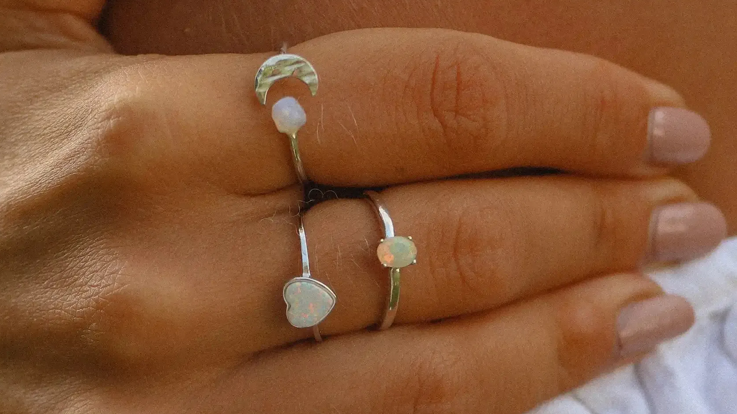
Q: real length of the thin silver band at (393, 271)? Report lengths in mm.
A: 20 millimetres.
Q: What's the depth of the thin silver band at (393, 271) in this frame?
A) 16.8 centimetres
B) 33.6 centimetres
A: A)
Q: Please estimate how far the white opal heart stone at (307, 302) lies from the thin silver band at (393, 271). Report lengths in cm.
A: 1.3 centimetres.
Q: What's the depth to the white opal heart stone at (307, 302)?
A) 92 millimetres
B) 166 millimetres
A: B)
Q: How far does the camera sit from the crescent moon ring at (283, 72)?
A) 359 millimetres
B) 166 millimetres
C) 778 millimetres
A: B)
